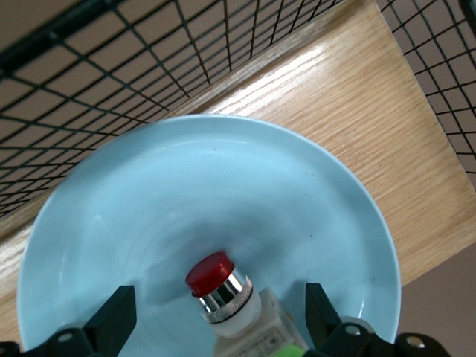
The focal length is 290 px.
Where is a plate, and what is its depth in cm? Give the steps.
Pixel: (149, 193)
Endpoints: (30, 235), (390, 235)
Apparent size = 390 - 30 = 360 px
Physical size: about 17.1 cm
Distance = focal length * physical size / apparent size = 290 * 17.1 / 360 = 13.8 cm
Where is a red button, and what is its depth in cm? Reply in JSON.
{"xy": [223, 294], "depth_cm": 13.1}
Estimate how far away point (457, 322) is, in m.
0.346
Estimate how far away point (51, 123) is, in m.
0.088
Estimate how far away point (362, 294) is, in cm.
15.7
